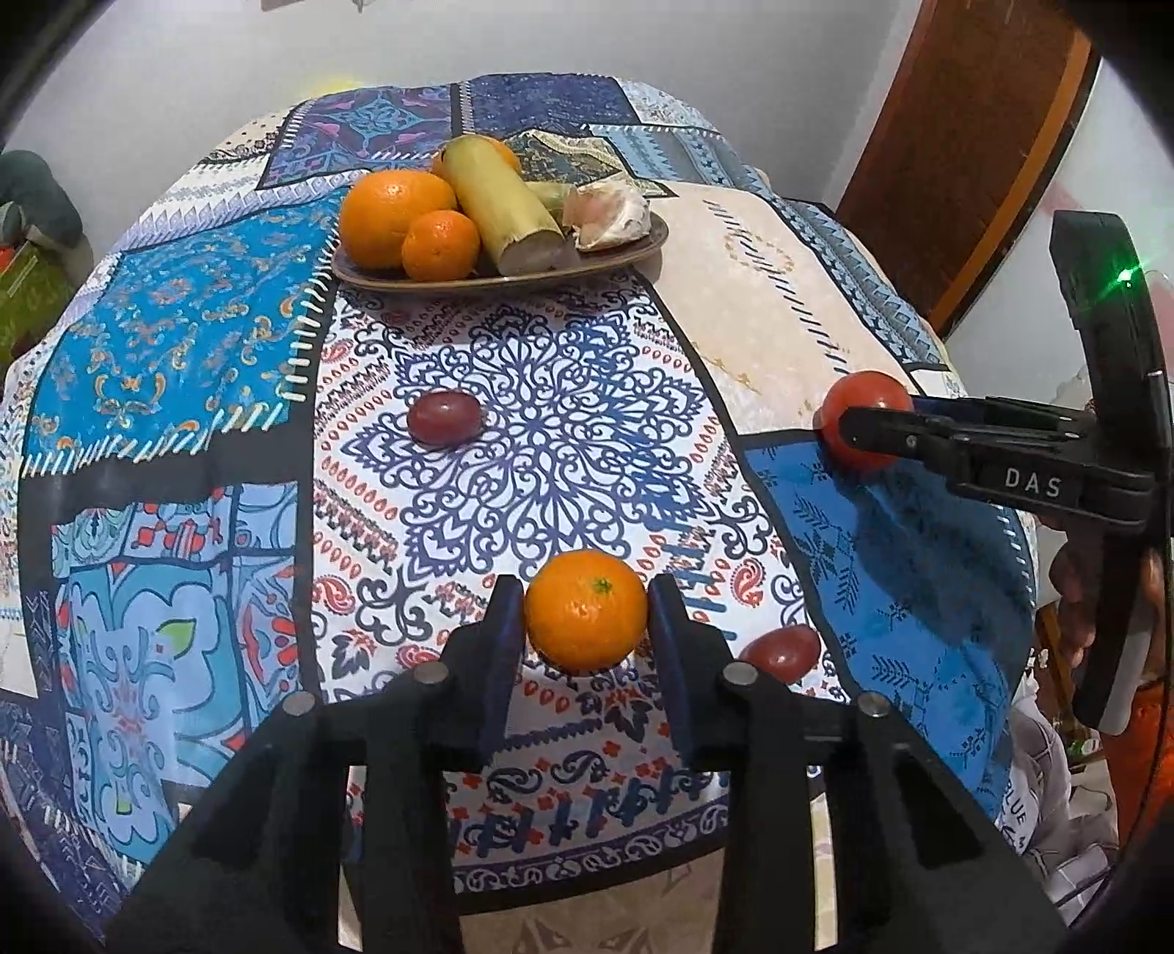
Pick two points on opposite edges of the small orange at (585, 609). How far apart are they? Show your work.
Real size: about 3.2 cm
Endpoints: (579, 550), (593, 671)
Size in the image = sqrt((593 - 579)^2 + (671 - 550)^2) = 122 px
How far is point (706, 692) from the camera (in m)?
0.072
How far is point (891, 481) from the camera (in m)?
0.192
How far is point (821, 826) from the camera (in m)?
0.097
